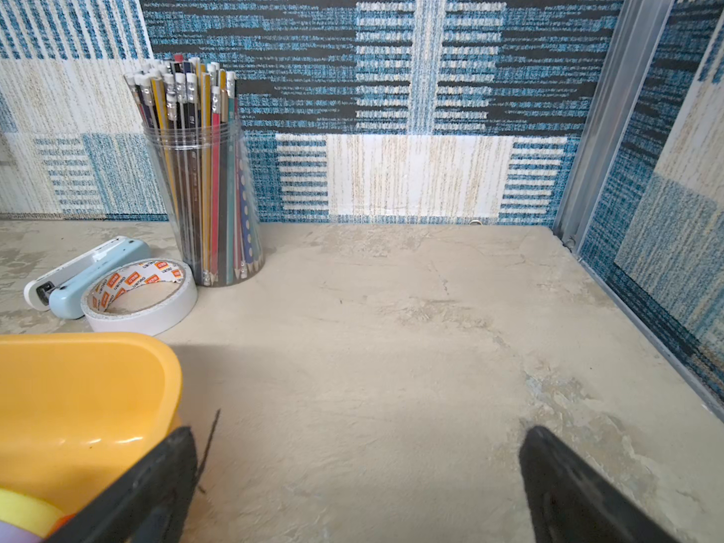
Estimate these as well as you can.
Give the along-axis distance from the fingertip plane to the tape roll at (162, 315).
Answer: The tape roll at (162, 315) is 18.1 cm ahead.
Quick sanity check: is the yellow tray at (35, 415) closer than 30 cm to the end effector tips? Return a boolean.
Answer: true
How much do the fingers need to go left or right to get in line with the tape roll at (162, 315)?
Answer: 17.7 cm to the left, approximately.
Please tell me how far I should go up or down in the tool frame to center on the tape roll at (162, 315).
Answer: For the arm to point straight at the tape roll at (162, 315), its up/down shift in the gripper's own frame is 8.5 cm down.
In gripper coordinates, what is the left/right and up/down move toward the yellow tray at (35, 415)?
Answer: Go 20.8 cm to the left and 9.0 cm down.
